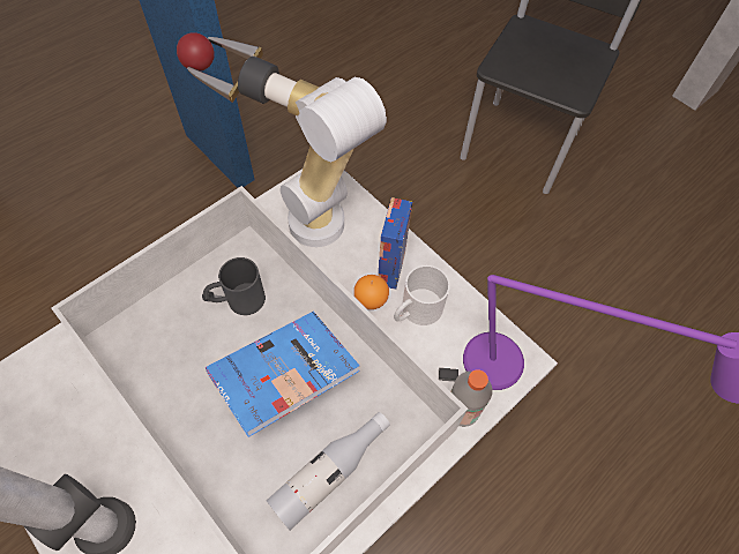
- Does the mug at pixel (239, 279) or the point at (438, 188) sit farther from the camera?
(a) the mug at pixel (239, 279)
(b) the point at (438, 188)
- (b)
- Work out how far the bottle at pixel (472, 394) is from the camera's viewpoint.
(a) 2.32 m
(b) 3.68 m
(c) 1.47 m
(d) 0.93 m
- (d)
- How far from the camera would you say the point at (374, 298) is?
(a) 2.38 m
(b) 1.10 m
- (b)
- Out of the book at pixel (281, 372) and the point at (564, 321), which is closer in?
(a) the book at pixel (281, 372)
(b) the point at (564, 321)
- (a)
- Which lies at a shorter distance from the camera: the point at (249, 330) or the point at (550, 334)?
(a) the point at (249, 330)
(b) the point at (550, 334)
- (a)
- Estimate the true distance between the bottle at pixel (472, 394) and the book at pixel (281, 372).
(a) 0.66 m
(b) 0.31 m
- (b)
